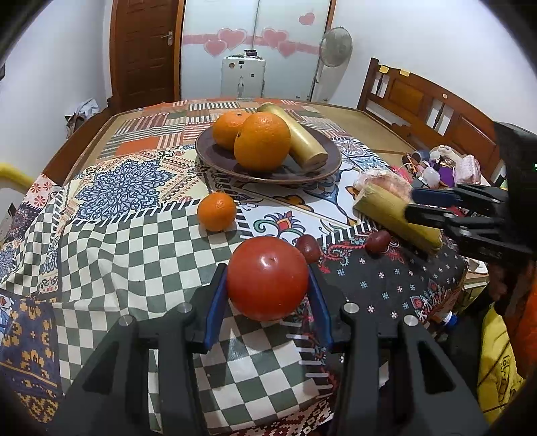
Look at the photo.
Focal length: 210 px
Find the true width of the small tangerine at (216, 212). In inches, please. Something like 1.3 inches.
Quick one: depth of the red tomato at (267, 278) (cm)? Around 9.4 centimetres.
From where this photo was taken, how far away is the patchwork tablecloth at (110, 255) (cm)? I'd say 13.7 centimetres.
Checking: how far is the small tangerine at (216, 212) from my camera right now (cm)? I'd estimate 16.1 centimetres.
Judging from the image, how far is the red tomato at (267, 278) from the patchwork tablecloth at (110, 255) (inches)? approx 5.6 inches
